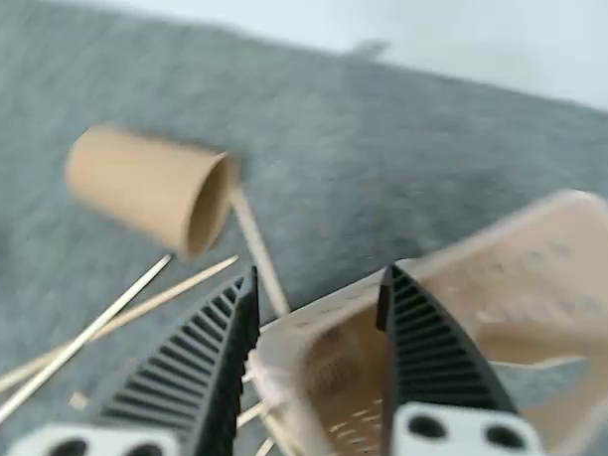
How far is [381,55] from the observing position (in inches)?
15.22

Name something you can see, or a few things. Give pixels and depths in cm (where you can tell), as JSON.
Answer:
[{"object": "basket", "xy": [504, 280]}, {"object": "paper cup", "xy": [151, 186], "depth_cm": 26.8}]

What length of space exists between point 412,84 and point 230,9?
0.163 m

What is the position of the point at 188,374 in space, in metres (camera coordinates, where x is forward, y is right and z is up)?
(0.091, -0.024, -0.030)

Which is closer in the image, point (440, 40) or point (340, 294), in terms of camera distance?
point (340, 294)

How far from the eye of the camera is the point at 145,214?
27.3 cm

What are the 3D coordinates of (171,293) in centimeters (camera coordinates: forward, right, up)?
(30.6, -9.0, -4.5)

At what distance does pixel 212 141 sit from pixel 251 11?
0.397ft

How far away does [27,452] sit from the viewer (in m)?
0.068

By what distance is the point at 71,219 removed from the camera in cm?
31.4

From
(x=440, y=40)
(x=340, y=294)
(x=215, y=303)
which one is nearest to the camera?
(x=215, y=303)

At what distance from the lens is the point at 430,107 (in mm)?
365

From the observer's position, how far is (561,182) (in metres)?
0.353

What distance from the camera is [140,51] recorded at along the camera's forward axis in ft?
1.182

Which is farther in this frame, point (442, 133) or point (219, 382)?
point (442, 133)

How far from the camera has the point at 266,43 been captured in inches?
14.74

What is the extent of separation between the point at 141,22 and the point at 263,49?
101 millimetres

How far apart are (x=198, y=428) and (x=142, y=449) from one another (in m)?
0.010
